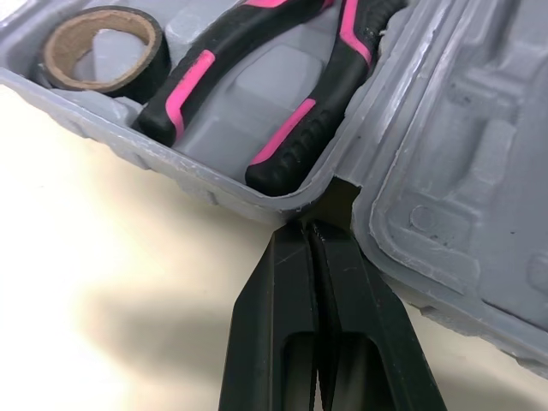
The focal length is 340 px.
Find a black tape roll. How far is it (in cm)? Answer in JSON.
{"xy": [67, 44], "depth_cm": 10.8}
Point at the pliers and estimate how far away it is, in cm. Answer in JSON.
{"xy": [278, 170], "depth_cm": 8.8}
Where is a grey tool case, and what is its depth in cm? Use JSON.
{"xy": [440, 140], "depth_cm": 10.5}
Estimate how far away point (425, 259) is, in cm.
7.9
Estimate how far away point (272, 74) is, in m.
0.12
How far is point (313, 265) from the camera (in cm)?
7.2
